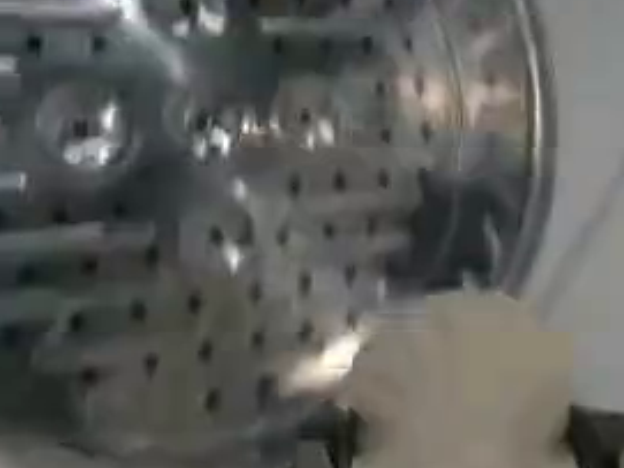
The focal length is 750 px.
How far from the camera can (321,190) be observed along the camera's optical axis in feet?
1.215

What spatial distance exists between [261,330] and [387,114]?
125mm

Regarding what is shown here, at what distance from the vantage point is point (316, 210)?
0.370 meters

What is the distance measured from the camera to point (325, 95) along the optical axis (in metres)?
0.373

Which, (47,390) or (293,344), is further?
(293,344)

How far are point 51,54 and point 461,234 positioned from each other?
0.194 metres

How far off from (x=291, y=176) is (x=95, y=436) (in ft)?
0.468

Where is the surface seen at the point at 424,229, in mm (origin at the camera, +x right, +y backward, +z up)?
(58, -377, 2)

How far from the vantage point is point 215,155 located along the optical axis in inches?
13.92

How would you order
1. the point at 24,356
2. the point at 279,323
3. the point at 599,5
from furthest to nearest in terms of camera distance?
the point at 599,5
the point at 279,323
the point at 24,356

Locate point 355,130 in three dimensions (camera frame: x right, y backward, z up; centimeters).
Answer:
(2.3, -37.7, 5.1)

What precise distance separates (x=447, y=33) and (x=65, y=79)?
0.183 meters

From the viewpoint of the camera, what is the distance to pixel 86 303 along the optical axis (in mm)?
333

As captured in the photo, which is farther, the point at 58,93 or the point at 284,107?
the point at 284,107

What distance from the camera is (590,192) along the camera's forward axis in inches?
24.87

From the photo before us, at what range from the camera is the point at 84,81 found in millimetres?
332

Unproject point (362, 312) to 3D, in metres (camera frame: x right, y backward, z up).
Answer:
(0.026, -0.375, -0.039)

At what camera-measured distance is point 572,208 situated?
24.53 inches

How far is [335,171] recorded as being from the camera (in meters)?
0.373

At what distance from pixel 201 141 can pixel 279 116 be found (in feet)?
0.129

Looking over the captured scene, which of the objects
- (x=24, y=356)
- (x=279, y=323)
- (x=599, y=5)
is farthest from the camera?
(x=599, y=5)

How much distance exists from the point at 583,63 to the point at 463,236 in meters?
0.354

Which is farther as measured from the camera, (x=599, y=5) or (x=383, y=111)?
(x=599, y=5)
